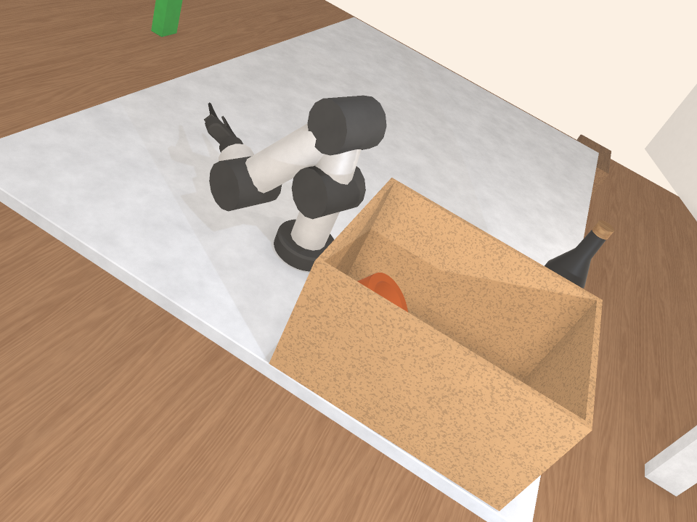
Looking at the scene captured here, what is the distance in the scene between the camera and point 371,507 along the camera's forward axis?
1.766 m

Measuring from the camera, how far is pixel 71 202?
973 millimetres

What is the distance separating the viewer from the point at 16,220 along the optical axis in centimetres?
208.4

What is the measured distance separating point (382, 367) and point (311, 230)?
0.332 m

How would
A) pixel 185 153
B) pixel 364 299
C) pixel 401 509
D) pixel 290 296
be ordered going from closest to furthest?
pixel 364 299
pixel 290 296
pixel 185 153
pixel 401 509

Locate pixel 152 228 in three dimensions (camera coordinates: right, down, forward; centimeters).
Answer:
(-34.0, -5.6, 99.9)

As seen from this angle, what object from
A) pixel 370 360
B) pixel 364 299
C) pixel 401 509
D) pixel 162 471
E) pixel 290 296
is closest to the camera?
pixel 364 299

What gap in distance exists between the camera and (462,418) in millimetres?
773

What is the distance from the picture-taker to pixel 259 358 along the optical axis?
87.9 centimetres

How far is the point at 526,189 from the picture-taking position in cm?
168.1

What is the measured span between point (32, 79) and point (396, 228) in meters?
2.503

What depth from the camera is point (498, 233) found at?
1.429 m

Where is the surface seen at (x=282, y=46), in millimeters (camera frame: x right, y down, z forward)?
(-207, -677, 1807)

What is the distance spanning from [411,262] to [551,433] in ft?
1.324

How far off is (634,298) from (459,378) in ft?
9.853

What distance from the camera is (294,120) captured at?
1.474m

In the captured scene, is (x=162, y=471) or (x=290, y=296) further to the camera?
(x=162, y=471)

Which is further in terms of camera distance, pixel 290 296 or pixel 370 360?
pixel 290 296

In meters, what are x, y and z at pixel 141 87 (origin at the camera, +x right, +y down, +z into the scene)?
(-1.104, -0.926, 3.060)

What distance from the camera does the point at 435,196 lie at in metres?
1.454

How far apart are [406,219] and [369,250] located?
102 mm

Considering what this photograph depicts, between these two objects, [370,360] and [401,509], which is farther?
[401,509]

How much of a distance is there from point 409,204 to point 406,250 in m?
0.092
